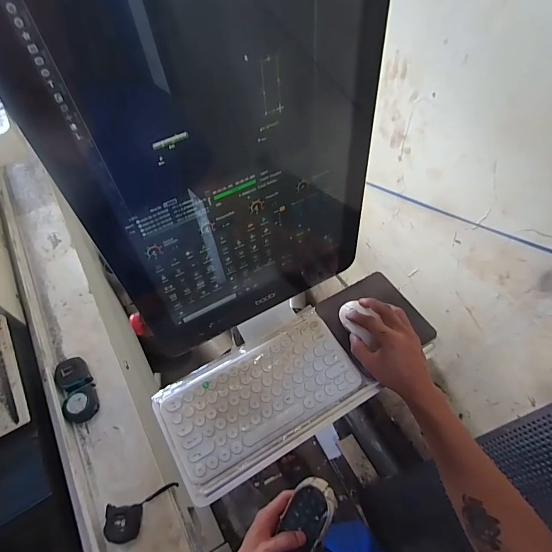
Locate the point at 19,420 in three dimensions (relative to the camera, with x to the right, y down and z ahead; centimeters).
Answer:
(-57.8, 32.6, 74.0)

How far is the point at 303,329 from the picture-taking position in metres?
0.570

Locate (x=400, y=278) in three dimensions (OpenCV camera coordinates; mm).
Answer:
(355, 11, 1036)

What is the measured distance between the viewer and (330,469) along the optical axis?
1.453m

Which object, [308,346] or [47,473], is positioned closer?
[308,346]

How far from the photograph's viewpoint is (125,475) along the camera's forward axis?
0.735 m

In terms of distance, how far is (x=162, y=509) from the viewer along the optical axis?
0.703m

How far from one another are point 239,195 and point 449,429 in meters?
0.412

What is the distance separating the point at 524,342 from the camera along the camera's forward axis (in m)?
0.756

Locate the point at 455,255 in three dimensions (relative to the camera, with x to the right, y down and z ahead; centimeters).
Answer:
(40.3, -4.4, 82.5)

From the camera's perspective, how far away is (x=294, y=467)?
1459mm

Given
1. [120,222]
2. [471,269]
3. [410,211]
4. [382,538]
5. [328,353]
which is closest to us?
[120,222]

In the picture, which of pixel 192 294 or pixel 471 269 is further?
pixel 471 269

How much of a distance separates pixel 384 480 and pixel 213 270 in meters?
1.335

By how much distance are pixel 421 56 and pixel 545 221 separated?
37.6 centimetres

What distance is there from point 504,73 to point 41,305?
1.184 m

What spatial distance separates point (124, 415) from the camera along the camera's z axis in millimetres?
808

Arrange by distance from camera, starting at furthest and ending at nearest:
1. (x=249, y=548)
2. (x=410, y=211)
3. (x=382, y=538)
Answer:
1. (x=382, y=538)
2. (x=410, y=211)
3. (x=249, y=548)

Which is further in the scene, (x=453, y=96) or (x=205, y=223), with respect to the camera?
(x=453, y=96)

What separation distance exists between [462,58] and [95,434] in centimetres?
107.0

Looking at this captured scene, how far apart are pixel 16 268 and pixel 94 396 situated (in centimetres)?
53.2

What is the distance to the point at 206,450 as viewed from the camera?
0.471m

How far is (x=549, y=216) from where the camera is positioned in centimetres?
61.0
